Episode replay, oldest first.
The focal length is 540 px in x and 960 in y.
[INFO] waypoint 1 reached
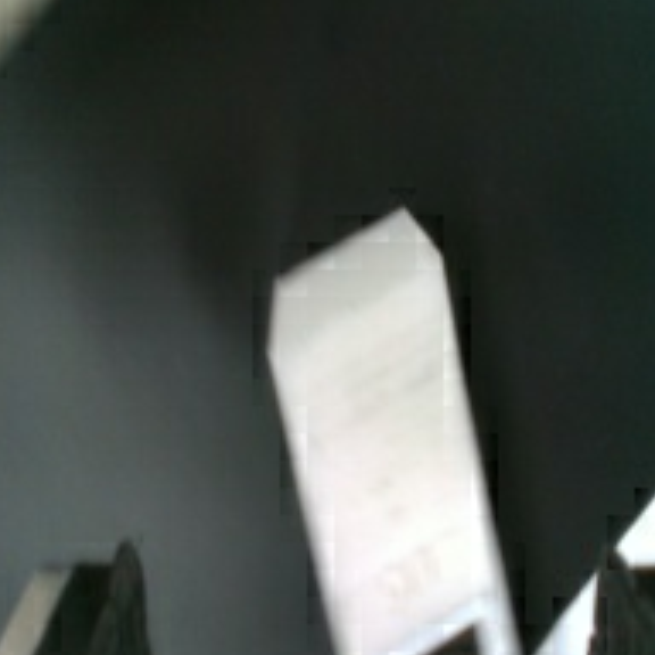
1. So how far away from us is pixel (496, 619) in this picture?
103 mm
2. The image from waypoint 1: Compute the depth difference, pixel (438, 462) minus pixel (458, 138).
-22 mm
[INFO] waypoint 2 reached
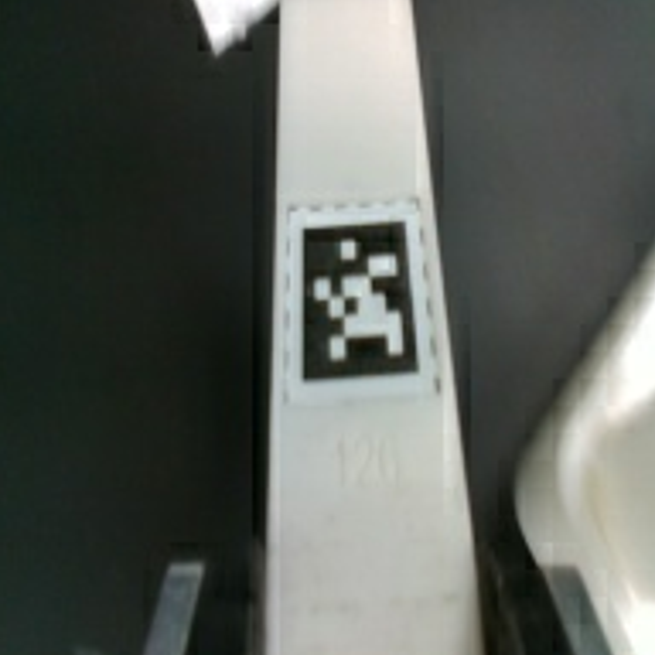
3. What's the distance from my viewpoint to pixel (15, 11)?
208 mm
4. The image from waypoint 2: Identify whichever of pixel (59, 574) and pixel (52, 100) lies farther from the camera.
pixel (52, 100)
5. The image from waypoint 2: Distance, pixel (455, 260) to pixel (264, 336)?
75 mm
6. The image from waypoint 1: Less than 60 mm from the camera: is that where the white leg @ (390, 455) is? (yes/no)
no
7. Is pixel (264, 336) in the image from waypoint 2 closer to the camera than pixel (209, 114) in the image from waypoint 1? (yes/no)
no
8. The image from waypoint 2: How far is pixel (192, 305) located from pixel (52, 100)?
69 mm
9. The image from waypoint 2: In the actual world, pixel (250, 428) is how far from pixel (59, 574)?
65 mm
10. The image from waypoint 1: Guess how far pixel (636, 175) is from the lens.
122 mm
